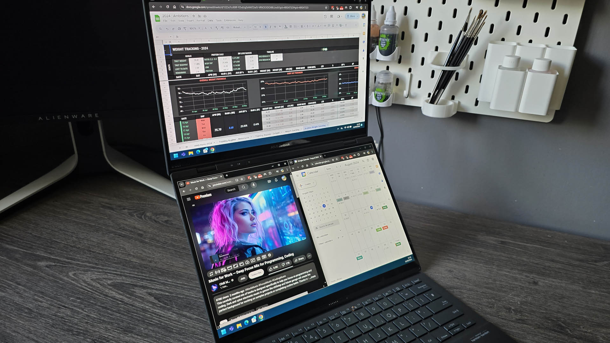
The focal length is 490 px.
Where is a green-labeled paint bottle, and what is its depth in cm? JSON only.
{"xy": [388, 33], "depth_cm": 84.9}
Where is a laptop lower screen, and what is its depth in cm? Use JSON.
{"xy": [291, 234], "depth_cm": 67.6}
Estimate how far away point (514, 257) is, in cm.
78.2
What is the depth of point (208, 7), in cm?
62.6
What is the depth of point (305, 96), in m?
0.72
